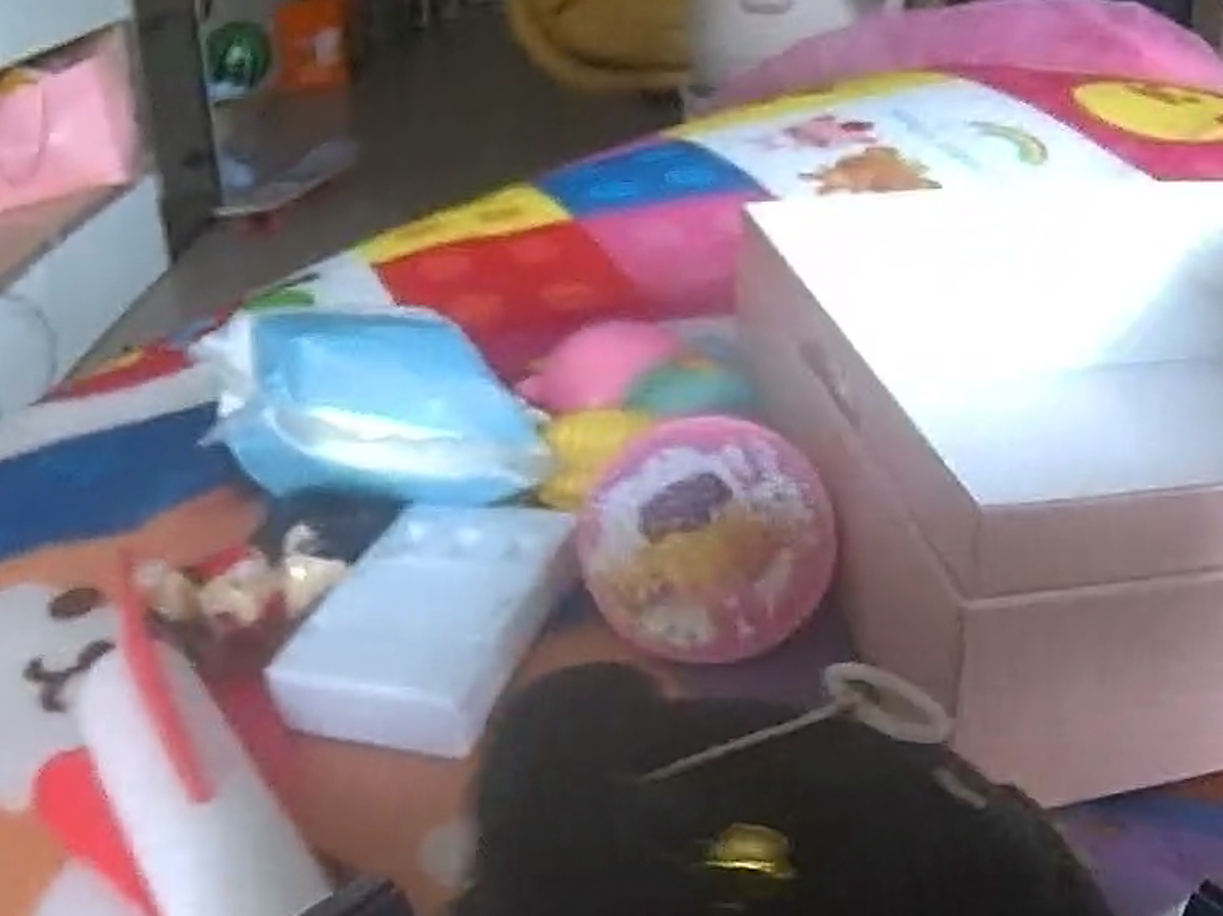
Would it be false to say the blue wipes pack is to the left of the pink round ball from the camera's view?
No.
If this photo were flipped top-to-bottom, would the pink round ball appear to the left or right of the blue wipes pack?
Right.
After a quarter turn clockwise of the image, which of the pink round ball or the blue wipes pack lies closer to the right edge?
The blue wipes pack.
